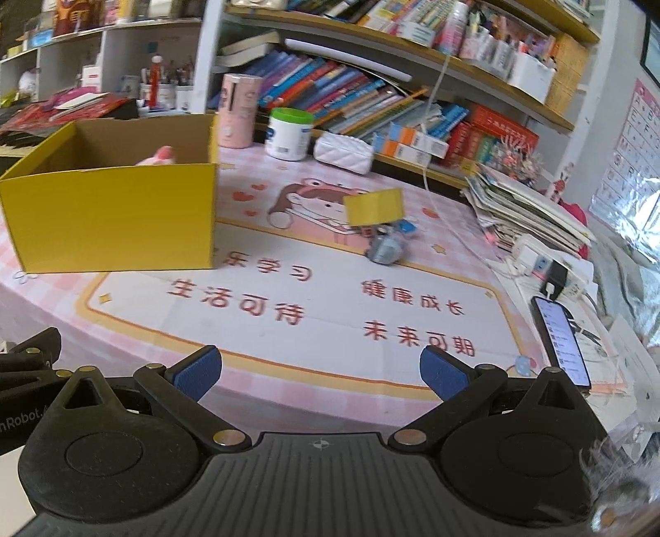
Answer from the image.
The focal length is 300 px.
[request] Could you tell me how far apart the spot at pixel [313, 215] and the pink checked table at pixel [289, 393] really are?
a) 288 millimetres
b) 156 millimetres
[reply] a)
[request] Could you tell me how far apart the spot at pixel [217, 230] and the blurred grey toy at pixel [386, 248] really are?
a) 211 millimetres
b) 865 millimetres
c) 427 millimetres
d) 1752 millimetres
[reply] a)
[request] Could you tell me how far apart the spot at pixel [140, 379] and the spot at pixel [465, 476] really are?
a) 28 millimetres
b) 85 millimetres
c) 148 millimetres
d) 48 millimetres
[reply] b)
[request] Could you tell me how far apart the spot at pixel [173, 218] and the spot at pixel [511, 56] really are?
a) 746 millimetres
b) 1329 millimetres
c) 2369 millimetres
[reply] a)
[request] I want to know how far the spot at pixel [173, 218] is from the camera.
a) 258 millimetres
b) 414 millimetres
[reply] a)
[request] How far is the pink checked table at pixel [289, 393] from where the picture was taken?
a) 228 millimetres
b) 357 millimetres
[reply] a)
